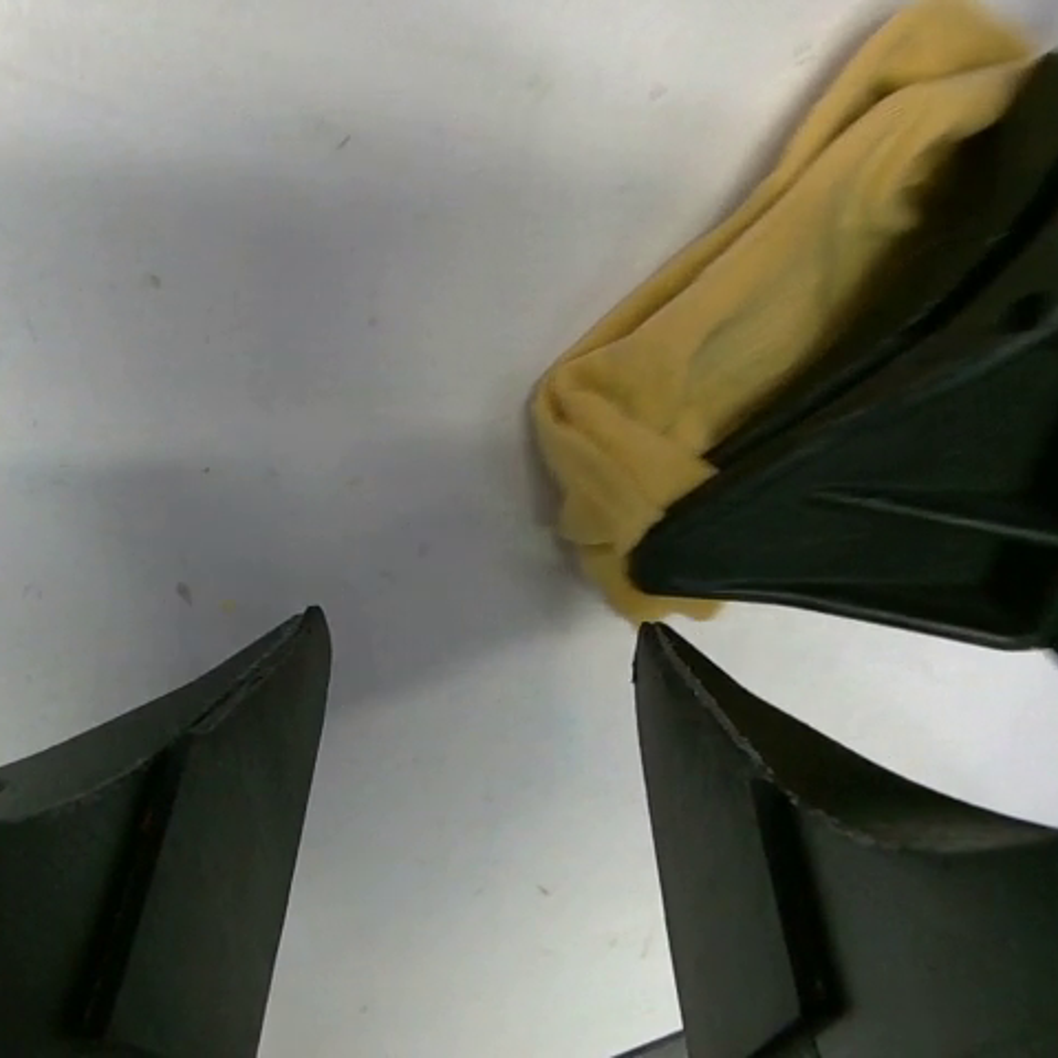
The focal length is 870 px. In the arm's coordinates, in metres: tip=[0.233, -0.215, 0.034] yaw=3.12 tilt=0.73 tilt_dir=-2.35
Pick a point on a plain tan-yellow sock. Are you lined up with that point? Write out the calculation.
Plain tan-yellow sock: pixel (677, 364)
Going straight down, the gripper lands at: (420, 585)
Error right in the image ~ 0.047 m
Error up in the image ~ 0.042 m
Image right, in the arm's axes = (cos(yaw), sin(yaw)) = (cos(3.12), sin(3.12)) = (-1.000, 0.022)
Image up, in the arm's axes = (-sin(yaw), cos(yaw)) = (-0.022, -1.000)
Move = error right * image right + error up * image up = 0.047 * (-1.000, 0.022) + 0.042 * (-0.022, -1.000) = (-0.048, -0.041) m
Target = tip + move = (0.233, -0.215) + (-0.048, -0.041) = (0.185, -0.256) m
Length of the move = sqrt((-0.048)**2 + (-0.041)**2) = 0.063 m
Lined up (within 0.02 m)? 0.063 >= 0.02, so no
